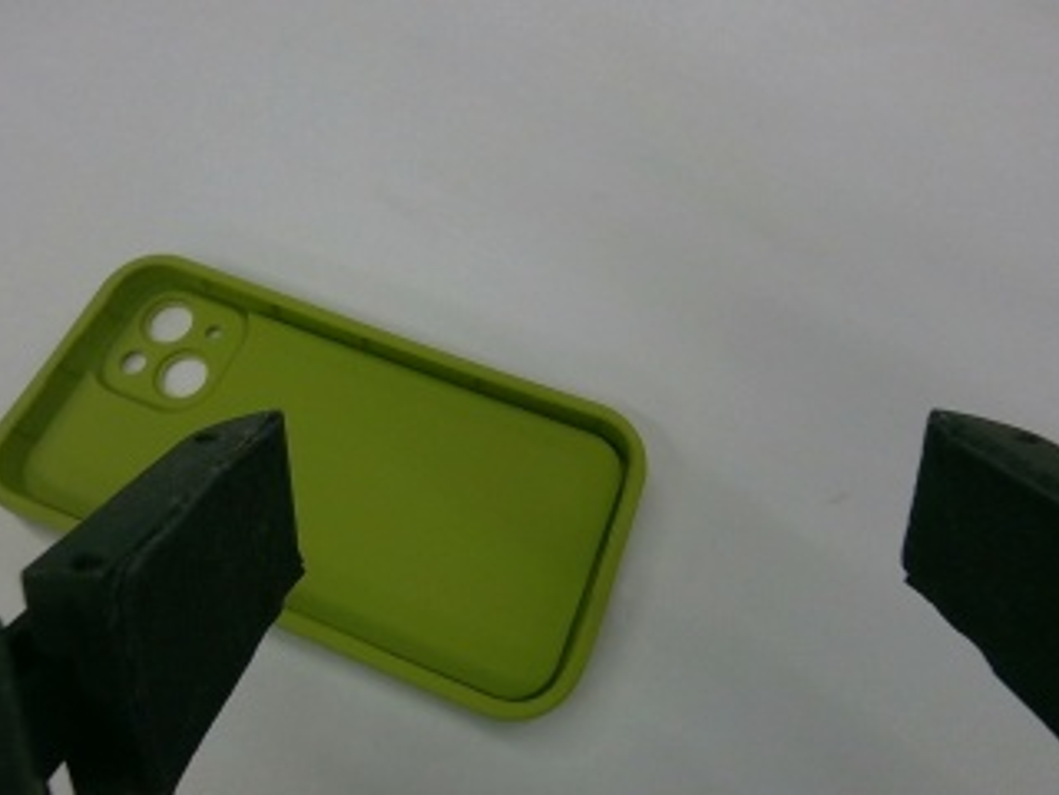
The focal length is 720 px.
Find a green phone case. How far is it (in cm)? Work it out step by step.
Pixel: (398, 481)
Edges: (41, 371), (611, 585)
Apparent size = √((611 − 41)² + (585 − 371)²) = 609 px
True size ≈ 15.5 cm
Depth = focal length × true size ÷ apparent size = 720 × 15.5 ÷ 609 = 18.3 cm
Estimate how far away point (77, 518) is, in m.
0.174
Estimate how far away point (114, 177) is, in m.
0.227
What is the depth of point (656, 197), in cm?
22.5
